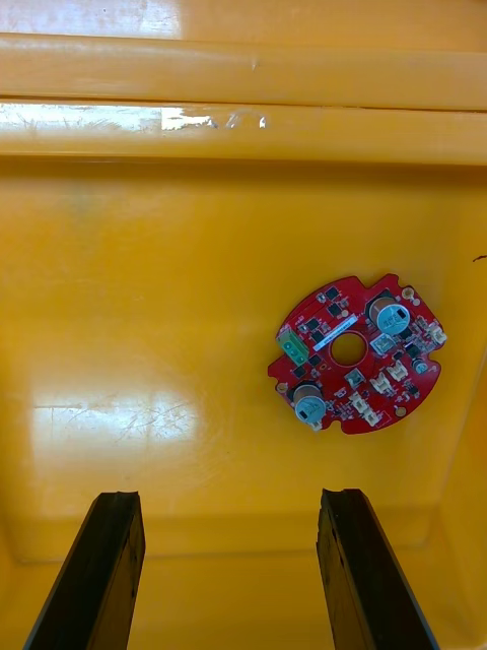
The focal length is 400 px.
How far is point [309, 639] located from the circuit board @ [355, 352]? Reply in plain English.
It comes to 7.6 inches.
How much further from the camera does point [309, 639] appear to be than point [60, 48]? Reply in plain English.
Roughly 5.7 inches.
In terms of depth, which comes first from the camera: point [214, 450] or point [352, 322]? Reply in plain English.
Point [352, 322], by the look of it.
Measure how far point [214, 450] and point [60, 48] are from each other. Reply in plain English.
They're about 8.4 inches apart.
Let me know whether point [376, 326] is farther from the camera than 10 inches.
no
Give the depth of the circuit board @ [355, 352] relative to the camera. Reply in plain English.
The depth is 8.6 inches.
